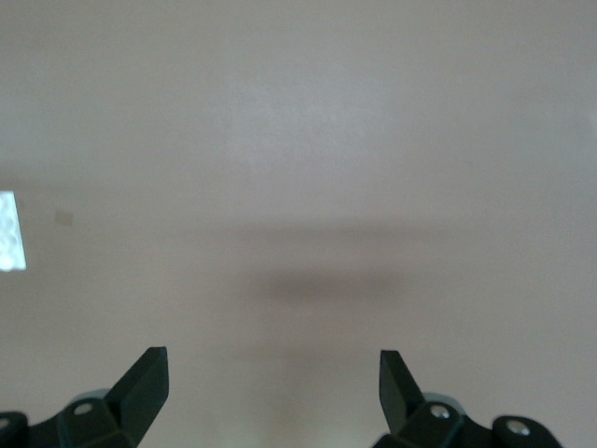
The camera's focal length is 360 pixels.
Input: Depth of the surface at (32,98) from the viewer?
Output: 22.0 in
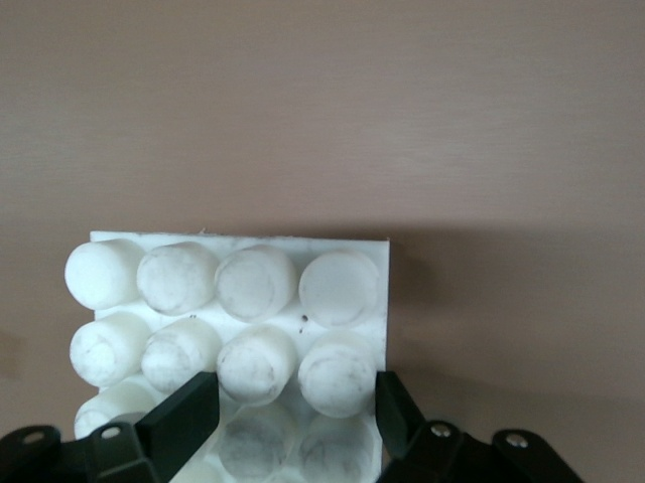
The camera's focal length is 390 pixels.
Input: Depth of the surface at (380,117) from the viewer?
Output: 5.7 in
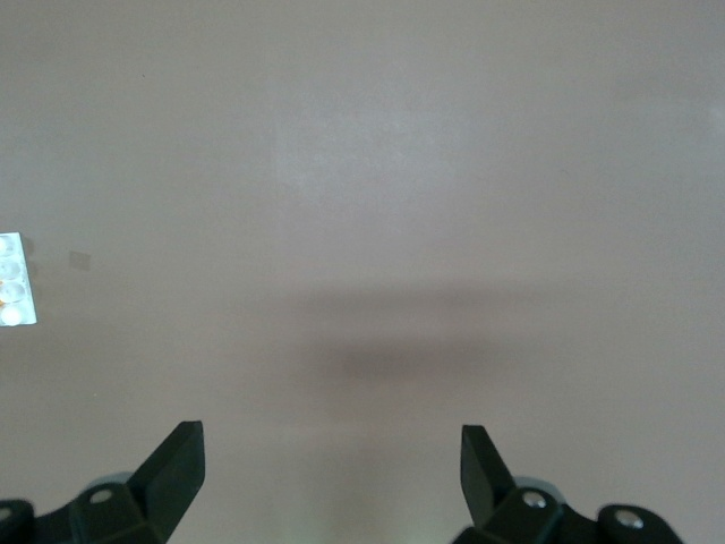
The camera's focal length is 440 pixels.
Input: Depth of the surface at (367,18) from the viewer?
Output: 21.1 in
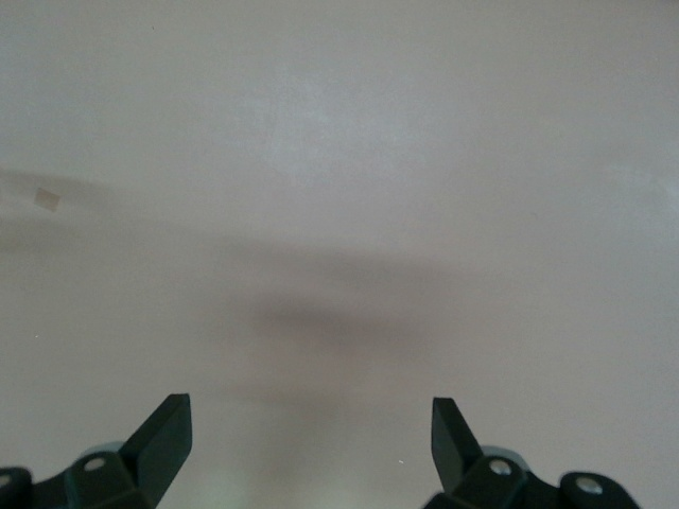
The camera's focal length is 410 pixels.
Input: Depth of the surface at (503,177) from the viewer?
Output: 21.7 in
